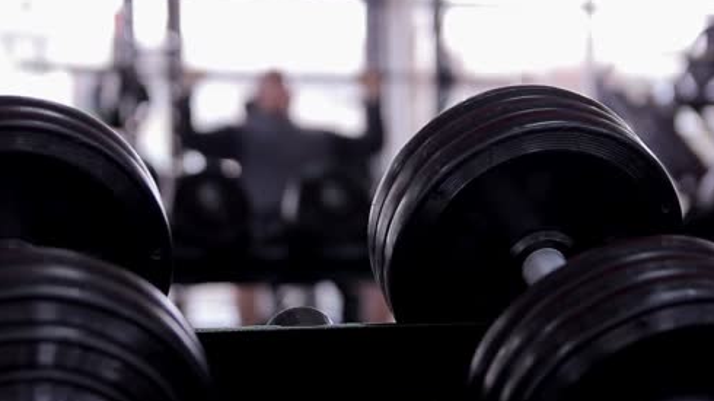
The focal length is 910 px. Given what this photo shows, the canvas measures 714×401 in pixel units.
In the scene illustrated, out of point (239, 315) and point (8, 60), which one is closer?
point (239, 315)

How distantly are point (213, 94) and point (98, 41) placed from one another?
0.76 meters

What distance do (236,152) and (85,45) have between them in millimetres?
1761

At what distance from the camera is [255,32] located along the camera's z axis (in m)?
5.72

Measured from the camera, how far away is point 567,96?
890mm

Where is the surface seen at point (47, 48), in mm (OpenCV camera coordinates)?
(-1732, -848, 5099)

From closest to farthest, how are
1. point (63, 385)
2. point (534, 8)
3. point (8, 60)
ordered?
point (63, 385) < point (8, 60) < point (534, 8)

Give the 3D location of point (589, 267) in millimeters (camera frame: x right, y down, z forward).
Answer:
(160, 46, 630)

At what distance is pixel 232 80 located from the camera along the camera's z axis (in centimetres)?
556

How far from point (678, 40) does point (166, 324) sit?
20.7ft

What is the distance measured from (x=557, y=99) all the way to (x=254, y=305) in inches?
128

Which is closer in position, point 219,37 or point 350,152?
point 350,152

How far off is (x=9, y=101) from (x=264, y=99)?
3209mm

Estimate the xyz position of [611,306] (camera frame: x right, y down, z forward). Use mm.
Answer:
(163, 68, 587)

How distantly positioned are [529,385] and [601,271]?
9 cm

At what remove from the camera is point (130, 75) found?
3941mm

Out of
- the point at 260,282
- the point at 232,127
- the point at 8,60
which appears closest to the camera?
the point at 260,282

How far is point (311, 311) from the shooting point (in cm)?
91

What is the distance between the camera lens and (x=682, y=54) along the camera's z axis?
16.3ft

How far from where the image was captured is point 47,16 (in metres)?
5.15

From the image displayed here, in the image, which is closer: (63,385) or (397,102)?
(63,385)

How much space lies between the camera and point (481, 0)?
19.8 ft

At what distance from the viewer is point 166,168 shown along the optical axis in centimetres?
514
